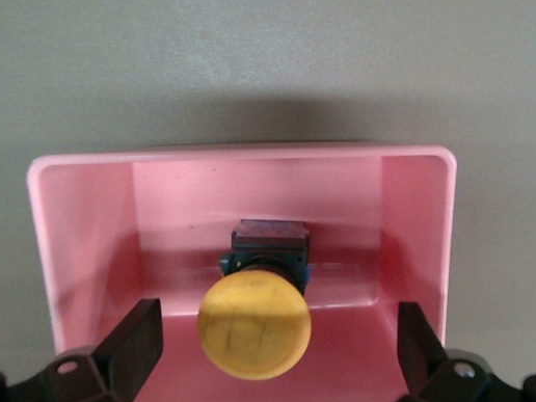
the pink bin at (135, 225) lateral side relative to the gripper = left
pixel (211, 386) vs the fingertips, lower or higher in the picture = lower
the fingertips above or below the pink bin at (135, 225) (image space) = below
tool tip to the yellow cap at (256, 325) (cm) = 3
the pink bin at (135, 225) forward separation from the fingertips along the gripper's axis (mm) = 40
